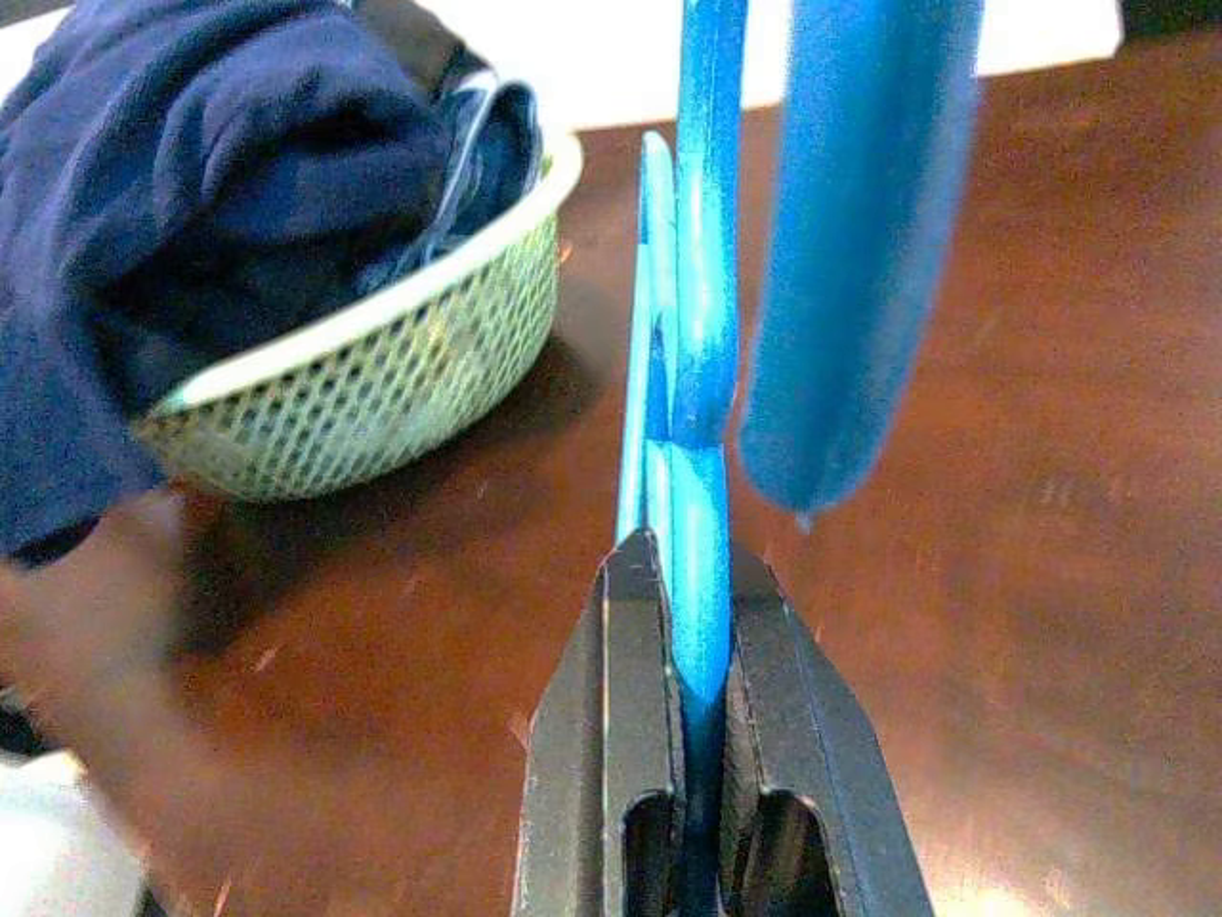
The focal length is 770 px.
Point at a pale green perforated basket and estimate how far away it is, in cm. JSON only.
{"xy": [316, 411], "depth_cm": 29.0}
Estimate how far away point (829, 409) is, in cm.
7.2
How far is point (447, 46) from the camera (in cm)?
34.0
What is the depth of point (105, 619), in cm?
33.8
